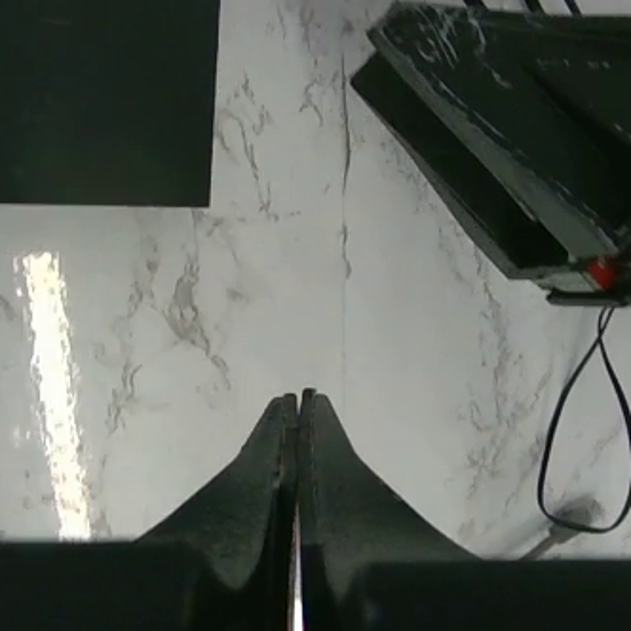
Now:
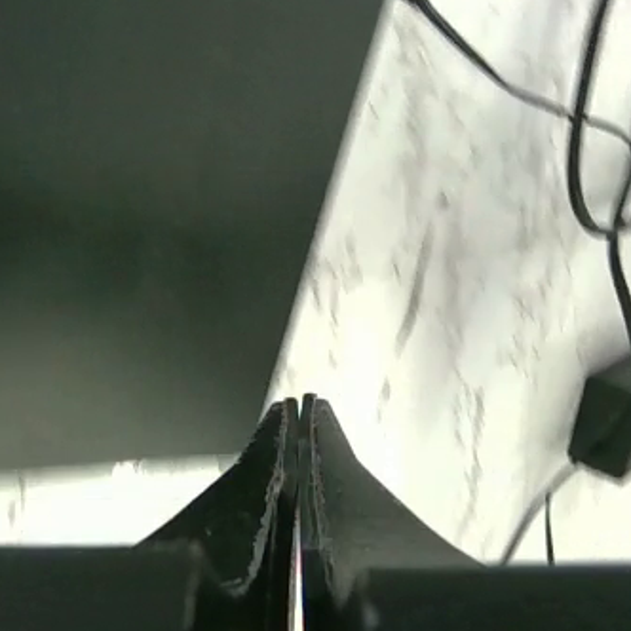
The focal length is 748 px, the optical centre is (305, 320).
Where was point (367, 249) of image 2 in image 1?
[265, 87]
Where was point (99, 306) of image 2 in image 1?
out of view
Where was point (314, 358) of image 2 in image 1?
[239, 203]
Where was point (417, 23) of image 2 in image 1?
out of view
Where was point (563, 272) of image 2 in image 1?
hidden
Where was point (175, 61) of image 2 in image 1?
out of view
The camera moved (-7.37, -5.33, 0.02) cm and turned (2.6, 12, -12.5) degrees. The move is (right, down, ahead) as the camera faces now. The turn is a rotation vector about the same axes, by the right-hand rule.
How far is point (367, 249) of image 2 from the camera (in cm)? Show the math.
Same point in image 1: (265, 87)
Lens distortion: small
With the camera's turn undone = (265, 87) rotated by (-2.6, -12, 12.5) degrees = (156, 98)
Disparity in x = 156 - 367 = -211 px
Pixels from centre = 156 - 305 = -149 px
Depth = (focal length × move right - pixels from centre × move ahead) / disparity = (748 × (-7.37) - (-149) × 0.02) / (-211) = (-5512.76 - (-2.98)) / (-211) = -5509.78 / (-211) = 26.1 cm
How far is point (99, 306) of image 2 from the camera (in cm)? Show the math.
Same point in image 1: out of view, so can't triangulate
Depth ≈ 16.7 cm
